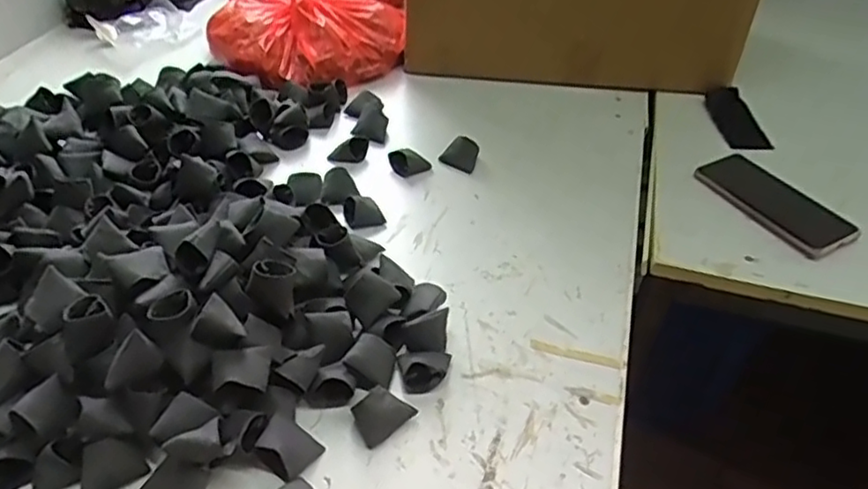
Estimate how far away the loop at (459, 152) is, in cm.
73.5
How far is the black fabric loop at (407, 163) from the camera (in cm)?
72.6
